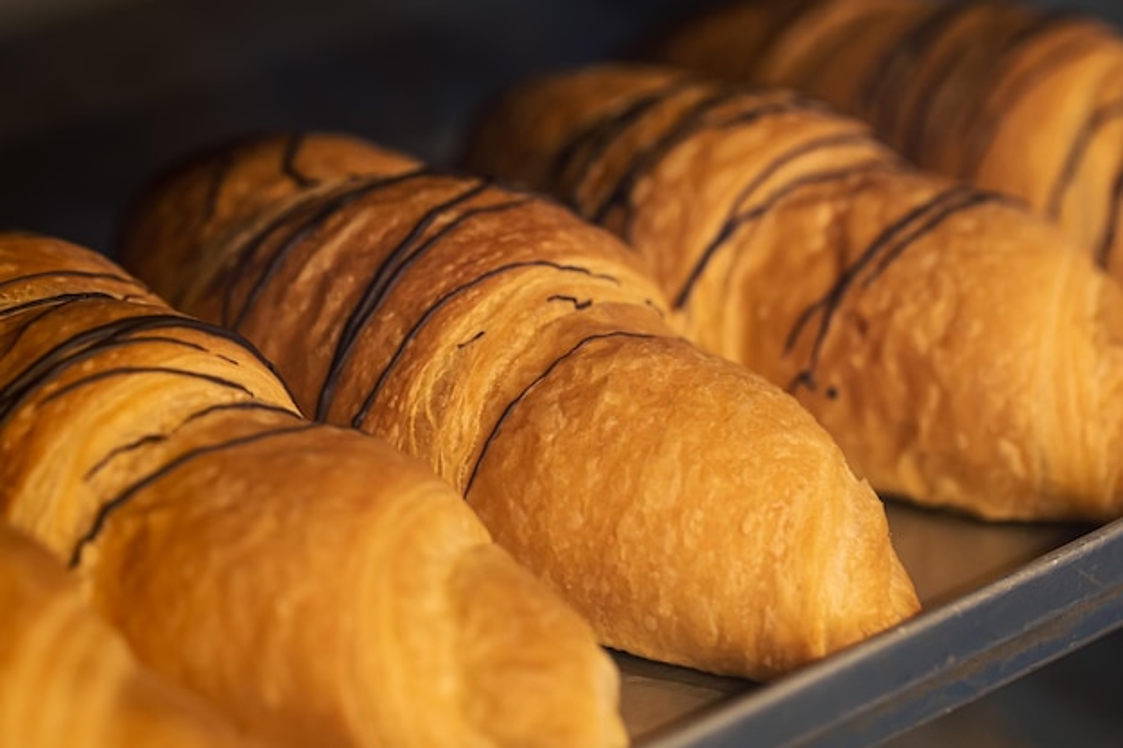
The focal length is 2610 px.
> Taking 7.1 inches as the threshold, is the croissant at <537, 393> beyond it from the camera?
Yes
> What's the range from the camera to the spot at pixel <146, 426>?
About 14.5 inches
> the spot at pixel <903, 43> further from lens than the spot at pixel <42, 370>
Yes
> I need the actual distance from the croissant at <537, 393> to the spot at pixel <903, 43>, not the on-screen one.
About 6.3 inches
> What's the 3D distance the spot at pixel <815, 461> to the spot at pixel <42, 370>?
About 4.5 inches
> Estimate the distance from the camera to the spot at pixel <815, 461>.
About 15.3 inches
